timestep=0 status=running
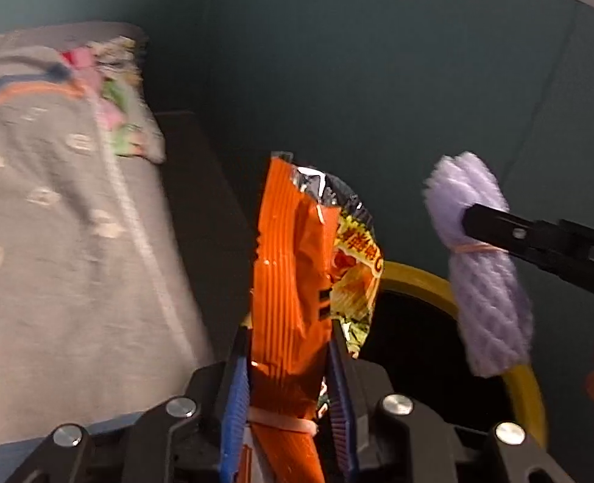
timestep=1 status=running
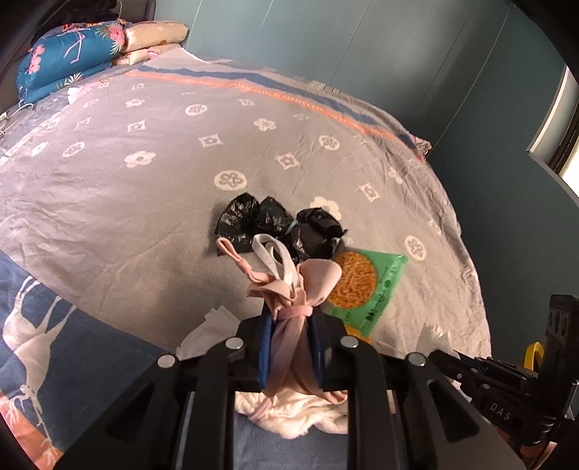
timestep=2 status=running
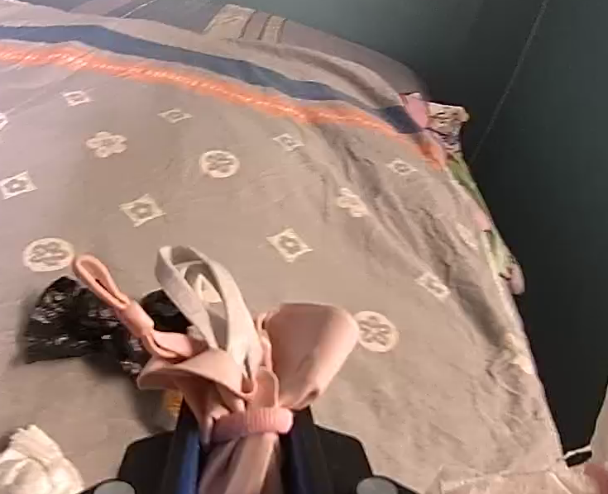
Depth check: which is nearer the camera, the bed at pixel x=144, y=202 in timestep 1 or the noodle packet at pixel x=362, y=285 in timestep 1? The noodle packet.
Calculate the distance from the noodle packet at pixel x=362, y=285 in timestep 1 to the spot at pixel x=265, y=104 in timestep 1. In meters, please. 0.482 metres.
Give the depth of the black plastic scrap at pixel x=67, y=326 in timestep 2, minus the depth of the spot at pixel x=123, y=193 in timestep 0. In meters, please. -0.115 metres.
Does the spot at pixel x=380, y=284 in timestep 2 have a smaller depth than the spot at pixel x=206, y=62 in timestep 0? Yes.
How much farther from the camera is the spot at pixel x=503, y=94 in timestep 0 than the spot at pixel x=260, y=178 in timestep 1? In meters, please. 0.069 metres.
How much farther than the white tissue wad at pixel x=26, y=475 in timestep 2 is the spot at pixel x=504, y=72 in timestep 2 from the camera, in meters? 1.372 metres.
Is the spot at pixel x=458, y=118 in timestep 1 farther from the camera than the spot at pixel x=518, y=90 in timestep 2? No.
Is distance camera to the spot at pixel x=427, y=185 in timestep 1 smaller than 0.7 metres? Yes.
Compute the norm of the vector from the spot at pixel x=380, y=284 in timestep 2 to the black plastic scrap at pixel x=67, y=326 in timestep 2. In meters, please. 0.303 metres.
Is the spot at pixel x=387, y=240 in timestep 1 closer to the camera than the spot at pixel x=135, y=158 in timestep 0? Yes.
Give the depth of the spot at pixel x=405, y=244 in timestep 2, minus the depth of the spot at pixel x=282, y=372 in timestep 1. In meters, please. 0.489 metres.
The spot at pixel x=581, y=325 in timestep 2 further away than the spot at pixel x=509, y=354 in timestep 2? Yes.
